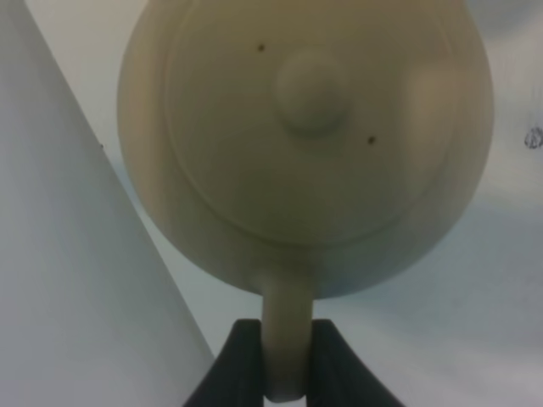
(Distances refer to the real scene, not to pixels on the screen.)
The distance of point 438,280 from point 44,281 is about 7.9 inches.
Of point 438,280 and point 48,198, the lower depth value goes to point 438,280.
The distance from the camera to point 506,165 is 7.9 inches.
